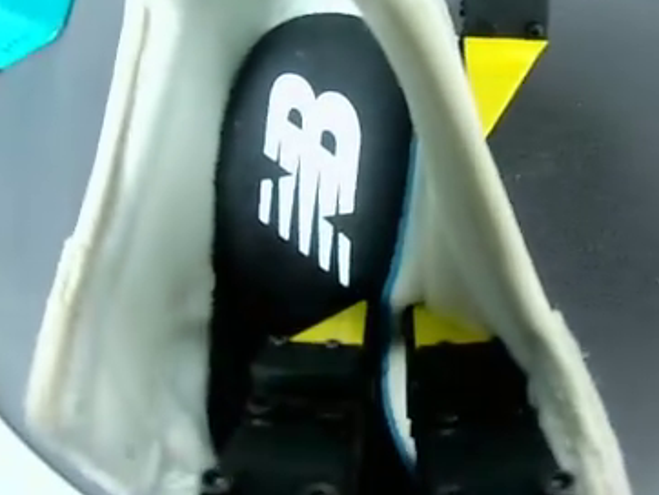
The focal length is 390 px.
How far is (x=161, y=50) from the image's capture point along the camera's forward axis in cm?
6.8

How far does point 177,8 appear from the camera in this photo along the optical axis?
65mm

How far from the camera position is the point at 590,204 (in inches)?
4.49

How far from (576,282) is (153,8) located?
5.98 inches

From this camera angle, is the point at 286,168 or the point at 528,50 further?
the point at 286,168

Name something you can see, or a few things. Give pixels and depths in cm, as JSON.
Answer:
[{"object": "black insole", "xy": [304, 164], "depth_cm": 10.4}]

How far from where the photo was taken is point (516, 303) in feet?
0.243

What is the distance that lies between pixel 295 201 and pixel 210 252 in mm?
32

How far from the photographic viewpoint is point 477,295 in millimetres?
82

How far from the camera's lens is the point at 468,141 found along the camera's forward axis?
6.3 cm

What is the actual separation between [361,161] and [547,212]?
0.071 m

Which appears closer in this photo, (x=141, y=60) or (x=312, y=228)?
(x=141, y=60)

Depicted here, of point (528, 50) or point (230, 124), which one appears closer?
point (528, 50)

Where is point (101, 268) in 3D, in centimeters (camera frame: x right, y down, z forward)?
(-4.9, 0.7, 7.2)

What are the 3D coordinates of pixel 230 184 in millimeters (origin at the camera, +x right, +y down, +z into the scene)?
(-29, -17, 109)

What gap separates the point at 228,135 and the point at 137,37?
4.6cm

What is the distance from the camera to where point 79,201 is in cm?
19.5

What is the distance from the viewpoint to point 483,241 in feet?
0.238
